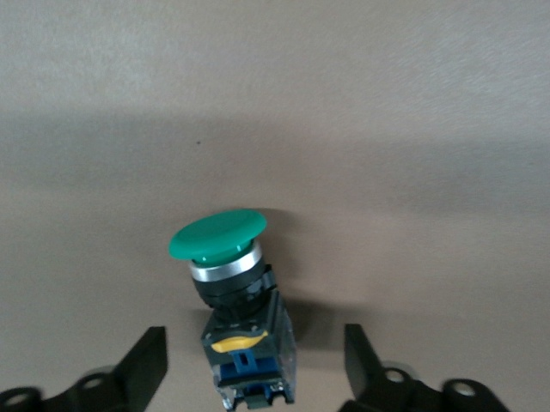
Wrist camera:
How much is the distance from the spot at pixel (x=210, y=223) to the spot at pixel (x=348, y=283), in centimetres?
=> Around 6.9 centimetres, point to point.
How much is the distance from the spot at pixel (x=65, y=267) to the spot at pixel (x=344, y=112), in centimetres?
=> Around 14.9 centimetres, point to point.
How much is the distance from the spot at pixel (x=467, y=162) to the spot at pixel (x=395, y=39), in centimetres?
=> Around 5.6 centimetres, point to point.
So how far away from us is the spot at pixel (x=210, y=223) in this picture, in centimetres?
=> It's roughly 13.9 centimetres from the lens.
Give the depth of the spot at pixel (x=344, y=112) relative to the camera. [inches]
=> I'd say 5.2 inches.
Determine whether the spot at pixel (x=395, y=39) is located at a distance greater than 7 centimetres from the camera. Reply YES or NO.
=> YES
